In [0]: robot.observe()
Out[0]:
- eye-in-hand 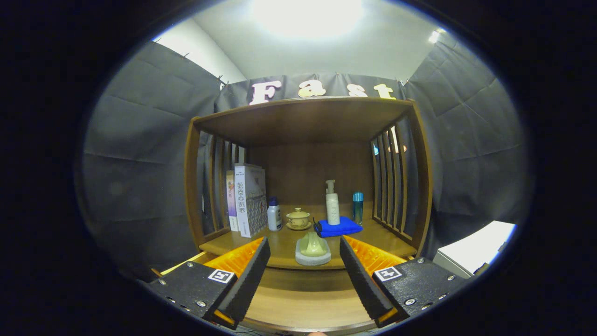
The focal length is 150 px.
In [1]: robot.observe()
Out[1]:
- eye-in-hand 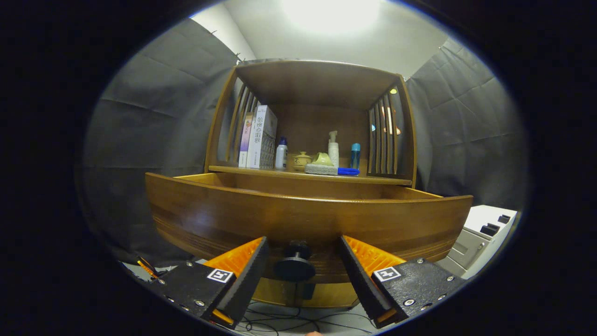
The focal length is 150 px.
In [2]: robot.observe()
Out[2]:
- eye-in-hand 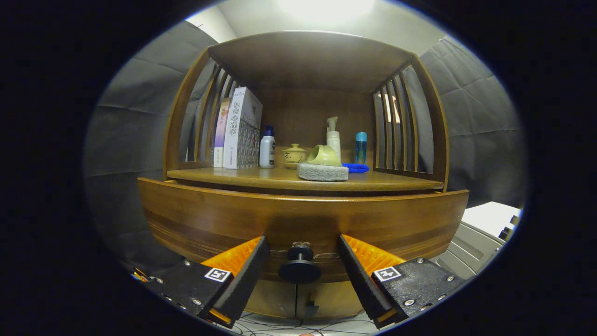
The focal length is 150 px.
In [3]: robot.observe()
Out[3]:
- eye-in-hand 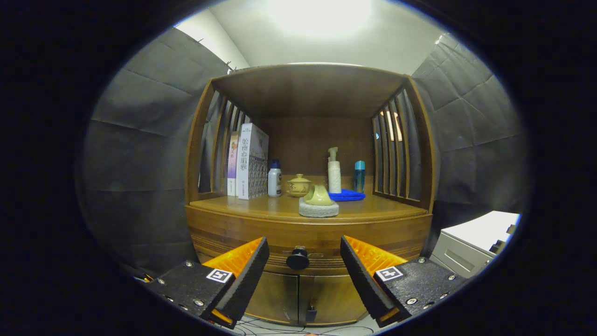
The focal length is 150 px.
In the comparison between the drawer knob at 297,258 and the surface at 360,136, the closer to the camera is the drawer knob at 297,258.
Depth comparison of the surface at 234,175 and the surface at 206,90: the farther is the surface at 234,175.
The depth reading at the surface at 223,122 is 408 mm.
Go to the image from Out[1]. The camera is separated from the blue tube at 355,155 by 566 mm.
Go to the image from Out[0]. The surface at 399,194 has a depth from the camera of 361 mm.
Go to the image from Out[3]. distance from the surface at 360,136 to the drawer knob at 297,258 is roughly 563 mm
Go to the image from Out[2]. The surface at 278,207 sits 140 mm from the camera.
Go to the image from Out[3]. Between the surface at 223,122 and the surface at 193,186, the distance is 244 mm.
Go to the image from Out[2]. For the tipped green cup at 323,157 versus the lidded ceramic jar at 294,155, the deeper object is the lidded ceramic jar.
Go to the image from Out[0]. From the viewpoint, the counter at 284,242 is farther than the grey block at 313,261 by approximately 128 mm.
